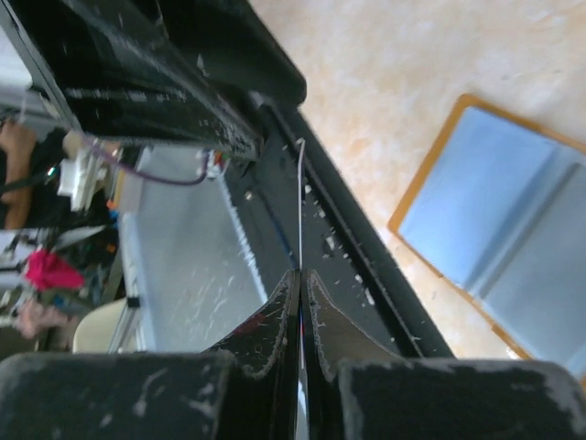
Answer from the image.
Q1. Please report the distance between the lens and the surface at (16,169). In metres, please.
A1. About 1.326 metres.

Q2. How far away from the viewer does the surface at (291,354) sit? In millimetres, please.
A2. About 76 millimetres from the camera.

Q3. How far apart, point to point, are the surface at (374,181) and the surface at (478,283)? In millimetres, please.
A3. Roughly 117 millimetres.

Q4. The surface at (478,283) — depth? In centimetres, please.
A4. It's roughly 22.0 centimetres from the lens.

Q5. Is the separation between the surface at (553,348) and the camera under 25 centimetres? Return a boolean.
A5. True

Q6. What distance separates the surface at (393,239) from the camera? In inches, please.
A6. About 11.3 inches.

